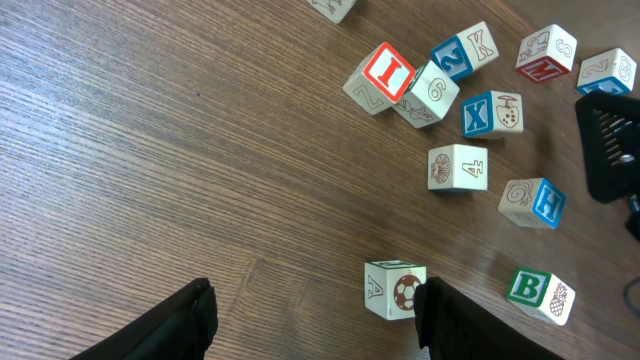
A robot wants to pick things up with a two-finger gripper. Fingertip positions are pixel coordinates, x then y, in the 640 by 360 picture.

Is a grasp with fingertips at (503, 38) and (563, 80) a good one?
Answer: Yes

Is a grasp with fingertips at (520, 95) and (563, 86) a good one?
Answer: No

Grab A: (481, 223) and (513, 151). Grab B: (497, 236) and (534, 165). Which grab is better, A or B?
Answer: B

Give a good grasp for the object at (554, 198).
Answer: [[513, 170], [527, 237]]

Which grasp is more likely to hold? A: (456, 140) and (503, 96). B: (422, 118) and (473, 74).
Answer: A

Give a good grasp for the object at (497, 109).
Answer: [[480, 90], [484, 150]]

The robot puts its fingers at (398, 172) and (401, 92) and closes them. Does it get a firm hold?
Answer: No

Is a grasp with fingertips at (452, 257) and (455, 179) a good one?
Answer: No

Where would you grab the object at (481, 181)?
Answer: [[445, 121], [450, 222]]

